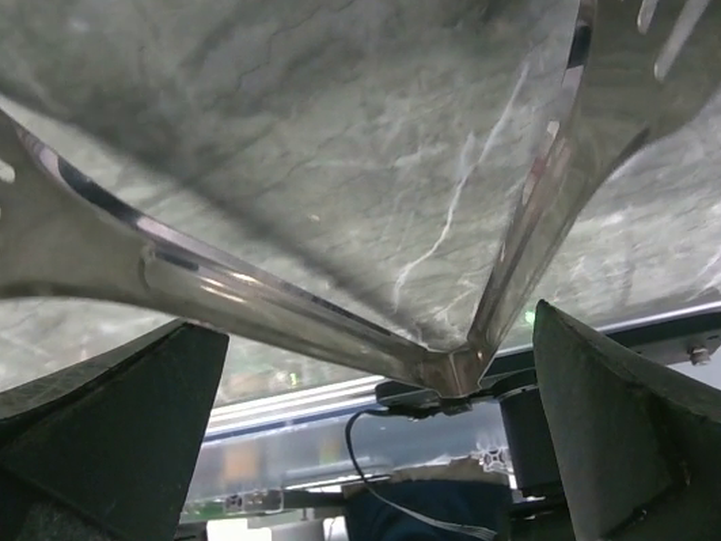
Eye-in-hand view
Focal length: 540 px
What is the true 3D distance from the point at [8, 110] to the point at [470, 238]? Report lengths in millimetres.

The Euclidean distance from the point at [8, 110] to the point at [470, 238] measures 122 mm.

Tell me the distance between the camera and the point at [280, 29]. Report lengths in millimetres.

The point at [280, 29] appears at a camera distance of 92 mm.

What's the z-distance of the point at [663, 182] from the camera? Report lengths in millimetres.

The estimated depth of the point at [663, 182] from the camera is 149 mm.

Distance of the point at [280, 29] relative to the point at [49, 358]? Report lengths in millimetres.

The distance separating the point at [49, 358] and the point at [280, 29] is roughly 190 mm.

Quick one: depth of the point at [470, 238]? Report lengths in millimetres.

From the viewpoint of this photo, the point at [470, 238] is 168 mm away.

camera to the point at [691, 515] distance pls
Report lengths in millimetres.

The depth of the point at [691, 515] is 67 mm.

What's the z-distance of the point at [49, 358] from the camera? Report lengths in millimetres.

The point at [49, 358] has a depth from the camera of 225 mm.

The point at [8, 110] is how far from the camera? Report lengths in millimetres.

The point at [8, 110] appears at a camera distance of 103 mm.

